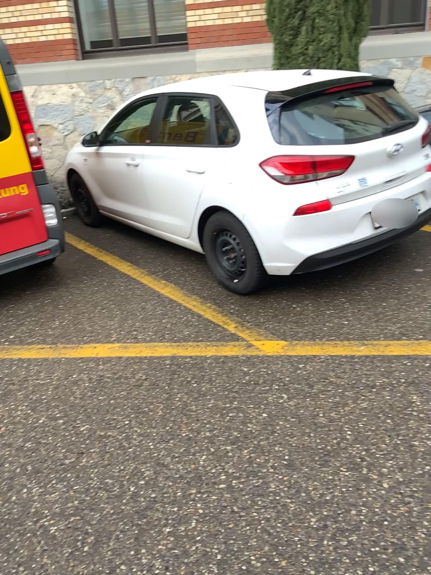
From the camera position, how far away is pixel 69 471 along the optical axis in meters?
2.06

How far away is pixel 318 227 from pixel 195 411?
138 centimetres

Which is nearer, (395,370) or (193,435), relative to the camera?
(193,435)

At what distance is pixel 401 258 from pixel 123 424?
2.55 metres

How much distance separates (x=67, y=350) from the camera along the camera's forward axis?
2.98 meters

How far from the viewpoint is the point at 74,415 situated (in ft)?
7.86

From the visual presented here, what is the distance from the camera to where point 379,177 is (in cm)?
311

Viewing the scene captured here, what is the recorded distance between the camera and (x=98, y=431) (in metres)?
2.28

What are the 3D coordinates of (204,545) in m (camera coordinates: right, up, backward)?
(-0.04, -0.94, -1.69)

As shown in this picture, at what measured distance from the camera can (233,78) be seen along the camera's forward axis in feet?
11.1

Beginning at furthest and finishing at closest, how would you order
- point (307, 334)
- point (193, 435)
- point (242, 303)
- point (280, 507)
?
1. point (242, 303)
2. point (307, 334)
3. point (193, 435)
4. point (280, 507)

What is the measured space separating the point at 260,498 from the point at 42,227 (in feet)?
8.83

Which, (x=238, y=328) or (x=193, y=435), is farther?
(x=238, y=328)

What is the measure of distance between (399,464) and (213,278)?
6.89 ft

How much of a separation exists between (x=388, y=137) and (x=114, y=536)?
2.78 m

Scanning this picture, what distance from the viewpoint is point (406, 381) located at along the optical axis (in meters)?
2.38

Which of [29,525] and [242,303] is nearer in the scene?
[29,525]

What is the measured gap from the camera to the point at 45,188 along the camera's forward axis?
3.67 m

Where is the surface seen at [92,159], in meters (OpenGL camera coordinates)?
(-1.22, 1.21, -4.73)

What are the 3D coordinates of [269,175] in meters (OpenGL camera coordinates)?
(0.34, 0.66, -2.95)

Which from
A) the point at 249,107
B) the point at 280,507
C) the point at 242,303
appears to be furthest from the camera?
the point at 242,303

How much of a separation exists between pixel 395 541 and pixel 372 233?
1.96 meters

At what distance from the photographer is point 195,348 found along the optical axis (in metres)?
2.87
